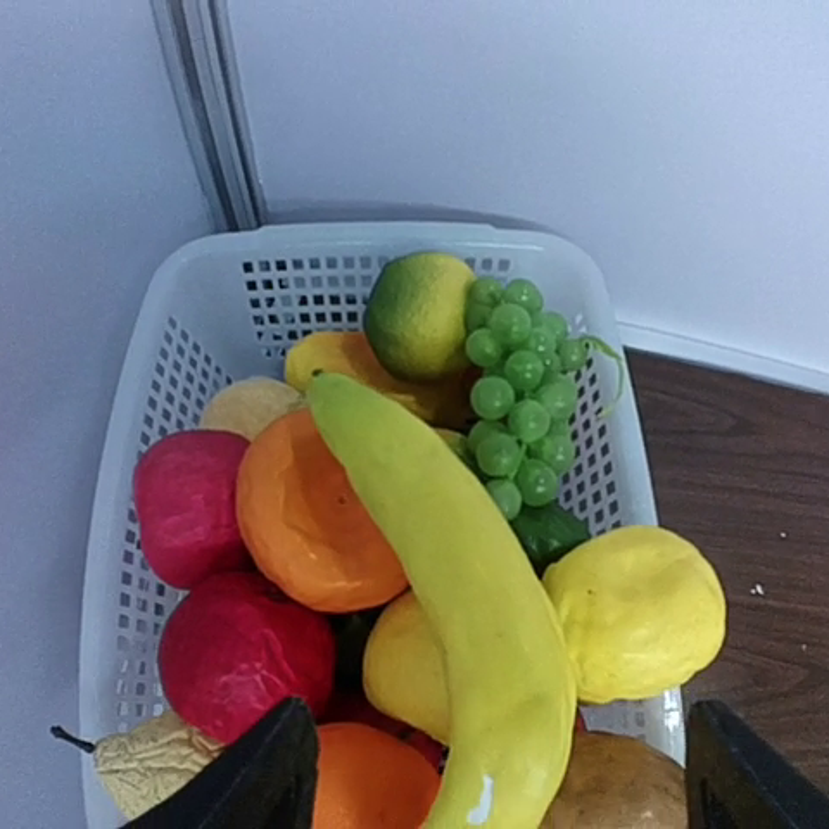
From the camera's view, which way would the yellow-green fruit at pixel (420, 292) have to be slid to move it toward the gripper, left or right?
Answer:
right
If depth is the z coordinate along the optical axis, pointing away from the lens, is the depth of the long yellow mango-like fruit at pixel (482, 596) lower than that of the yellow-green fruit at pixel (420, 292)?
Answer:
yes
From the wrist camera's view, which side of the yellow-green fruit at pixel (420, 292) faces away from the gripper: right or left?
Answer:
left
